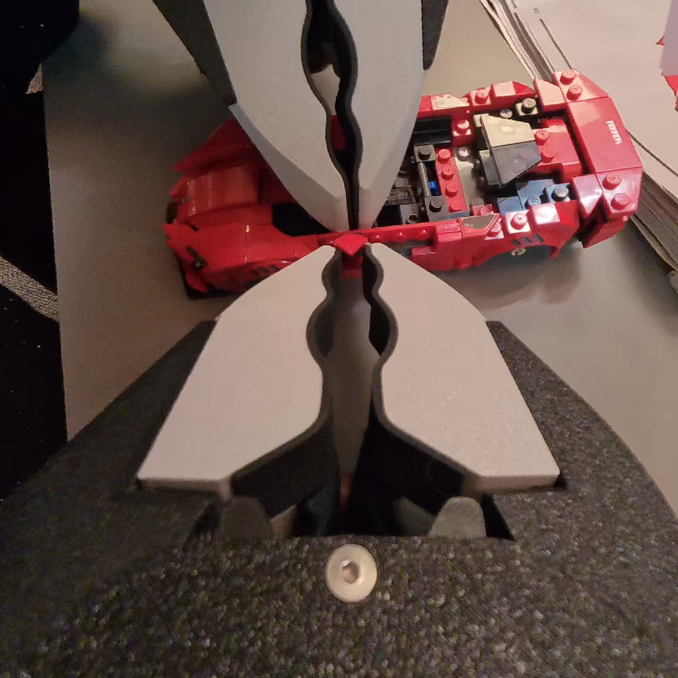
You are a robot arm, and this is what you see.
Check if the spot at pixel x=537, y=147 is closer to camera than the spot at pixel x=315, y=452.
=> nope
So how far away from us is the spot at pixel x=521, y=17 in this picture? (Unit: metres) Round it. Reply in plain English.
=> Somewhere near 0.19 m.
Distance of the spot at pixel x=423, y=6 from the lens? (Unit: metres) Round it. Reply in plain English.
=> That's 0.11 m.
From the camera, how far is the spot at pixel x=359, y=329? (Unit: metres) Round it. Reply in plain English.
=> The camera is 0.16 m from the spot at pixel x=359, y=329.
How far into the scene is the spot at pixel x=622, y=367, counting from the camera? (Unit: metres) Round it. Reply in plain English.
=> Approximately 0.15 m.
What's the camera depth reading for the spot at pixel x=364, y=480? (Unit: metres) Round it. Reply in plain English.
=> I'd say 0.15 m.
The spot at pixel x=521, y=17 is how far from the spot at pixel x=364, y=480? (Unit: metres) Round it. Reply in plain English.
=> 0.23 m or so.
